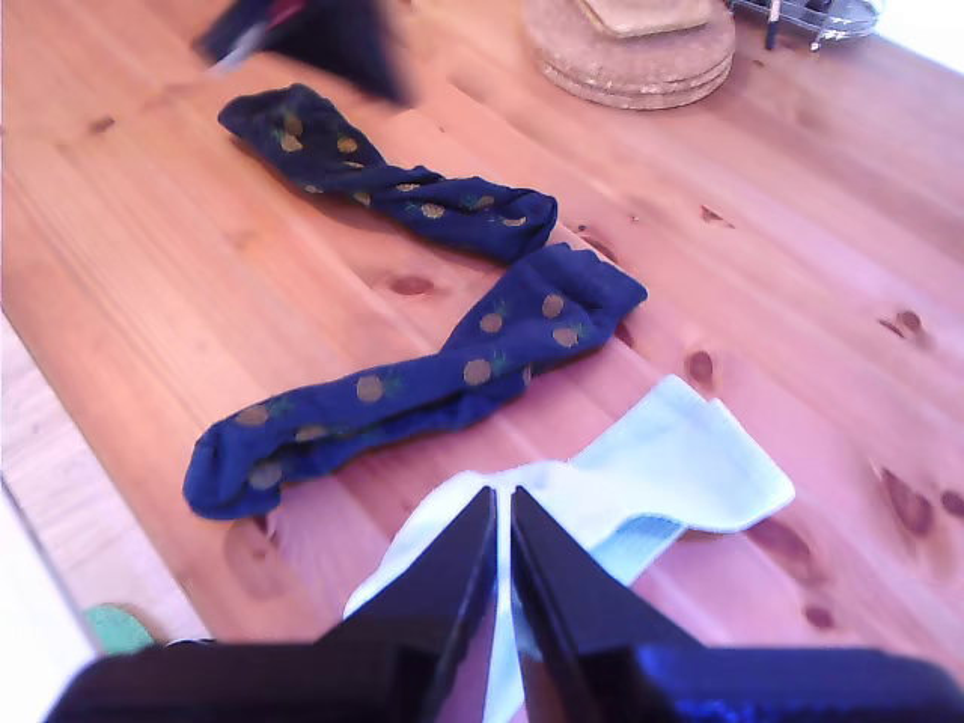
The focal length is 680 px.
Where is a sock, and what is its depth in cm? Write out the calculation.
Pixel: (558, 305)
Edge pixels: (192, 506), (623, 274)
Size in pixels = sqrt((623 - 192)^2 + (506 - 274)^2) = 489 px
Actual size: about 27.5 cm
Distance = focal length * actual size / size in pixels = 680 * 27.5 / 489 = 38.2 cm
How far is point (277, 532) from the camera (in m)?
0.342
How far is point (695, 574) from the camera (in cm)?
34.0
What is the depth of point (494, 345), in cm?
38.0
